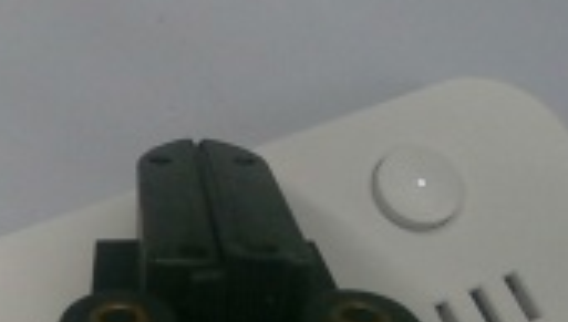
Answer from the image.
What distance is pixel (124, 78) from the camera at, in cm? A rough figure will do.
~16 cm.

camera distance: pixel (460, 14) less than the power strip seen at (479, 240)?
No.

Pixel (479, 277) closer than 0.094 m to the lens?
No.

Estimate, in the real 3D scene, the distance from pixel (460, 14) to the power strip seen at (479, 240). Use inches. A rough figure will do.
~3 in.

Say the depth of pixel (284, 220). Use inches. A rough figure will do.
~3 in.

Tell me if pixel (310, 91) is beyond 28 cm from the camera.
No.

